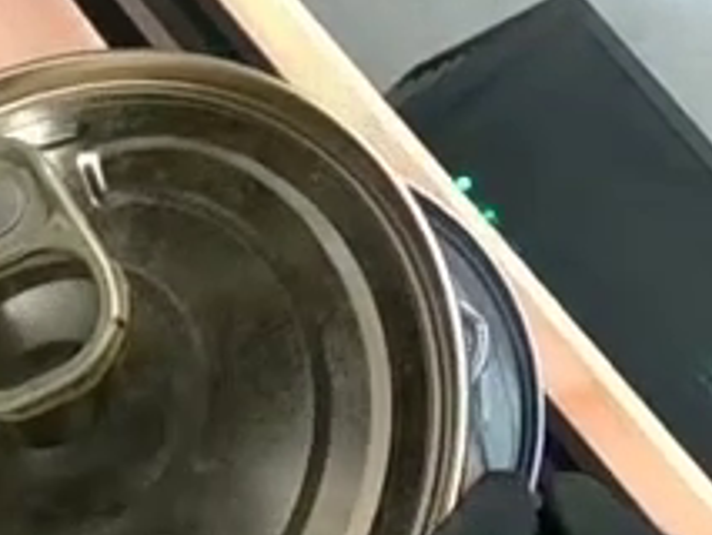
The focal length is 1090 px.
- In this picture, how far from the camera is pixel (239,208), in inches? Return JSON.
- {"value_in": 5}
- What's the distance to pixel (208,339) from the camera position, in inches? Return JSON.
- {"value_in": 5}
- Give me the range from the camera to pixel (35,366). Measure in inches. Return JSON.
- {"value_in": 5}
